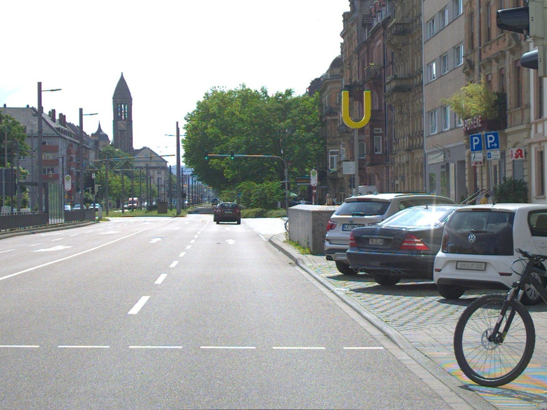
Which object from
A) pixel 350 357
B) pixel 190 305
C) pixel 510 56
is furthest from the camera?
pixel 510 56

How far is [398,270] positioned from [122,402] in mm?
11292

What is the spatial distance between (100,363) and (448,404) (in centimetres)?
359

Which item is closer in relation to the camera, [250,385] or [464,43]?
[250,385]

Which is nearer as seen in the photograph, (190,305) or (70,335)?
(70,335)

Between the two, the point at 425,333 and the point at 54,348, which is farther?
the point at 425,333

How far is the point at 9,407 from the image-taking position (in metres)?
8.35

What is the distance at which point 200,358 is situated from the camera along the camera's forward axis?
11.0m

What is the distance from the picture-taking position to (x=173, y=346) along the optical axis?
12.1 m

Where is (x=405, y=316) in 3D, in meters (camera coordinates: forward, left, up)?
(15.09, -1.70, -1.43)

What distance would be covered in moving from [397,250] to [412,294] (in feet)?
2.69

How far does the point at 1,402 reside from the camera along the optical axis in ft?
28.1

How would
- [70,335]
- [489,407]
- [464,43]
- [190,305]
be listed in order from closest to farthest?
[489,407] < [70,335] < [190,305] < [464,43]

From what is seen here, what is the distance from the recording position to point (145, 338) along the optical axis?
1263 cm

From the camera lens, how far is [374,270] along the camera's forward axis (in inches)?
778

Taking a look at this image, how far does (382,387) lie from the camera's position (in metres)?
9.39

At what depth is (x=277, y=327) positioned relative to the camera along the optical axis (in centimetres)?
1420

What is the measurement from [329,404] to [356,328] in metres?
5.39

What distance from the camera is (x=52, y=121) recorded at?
7130 centimetres

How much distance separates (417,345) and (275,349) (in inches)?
58.3

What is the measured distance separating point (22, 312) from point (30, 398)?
707 centimetres

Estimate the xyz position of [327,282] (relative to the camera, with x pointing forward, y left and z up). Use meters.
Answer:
(22.01, -1.00, -1.44)

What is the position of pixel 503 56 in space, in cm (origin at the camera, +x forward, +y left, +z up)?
(5713, -1119, 718)
